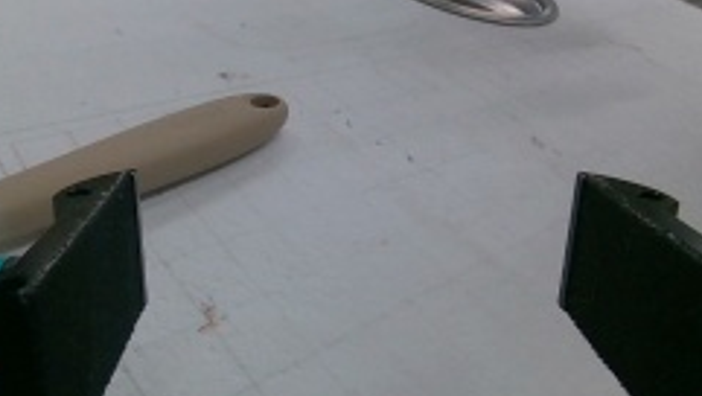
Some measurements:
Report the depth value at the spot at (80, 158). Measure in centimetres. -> Roughly 18.1 cm from the viewpoint.
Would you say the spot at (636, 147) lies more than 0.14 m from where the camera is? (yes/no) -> Yes.
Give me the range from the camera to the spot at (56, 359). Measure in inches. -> The camera is 2.7 in from the spot at (56, 359).
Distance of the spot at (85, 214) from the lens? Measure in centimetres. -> Close to 8.1 cm.
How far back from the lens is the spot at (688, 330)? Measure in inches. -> It's 3.1 in away.
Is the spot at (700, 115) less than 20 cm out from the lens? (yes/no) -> No.
